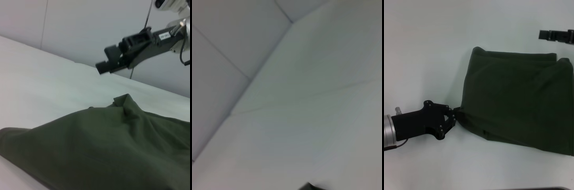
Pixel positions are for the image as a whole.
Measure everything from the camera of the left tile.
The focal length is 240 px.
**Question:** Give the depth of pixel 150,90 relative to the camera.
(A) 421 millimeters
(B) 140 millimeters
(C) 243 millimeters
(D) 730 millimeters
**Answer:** (D) 730 millimeters

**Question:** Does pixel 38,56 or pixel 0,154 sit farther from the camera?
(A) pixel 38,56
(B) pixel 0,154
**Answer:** (A) pixel 38,56

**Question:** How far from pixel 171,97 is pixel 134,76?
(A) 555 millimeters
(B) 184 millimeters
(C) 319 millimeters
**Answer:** (B) 184 millimeters

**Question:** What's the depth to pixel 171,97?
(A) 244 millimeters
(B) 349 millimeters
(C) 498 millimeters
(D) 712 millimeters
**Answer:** (D) 712 millimeters

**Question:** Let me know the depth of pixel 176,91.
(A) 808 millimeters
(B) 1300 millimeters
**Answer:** (A) 808 millimeters

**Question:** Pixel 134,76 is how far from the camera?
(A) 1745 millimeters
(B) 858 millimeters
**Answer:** (B) 858 millimeters

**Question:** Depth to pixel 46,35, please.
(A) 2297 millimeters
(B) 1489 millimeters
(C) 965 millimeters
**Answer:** (C) 965 millimeters

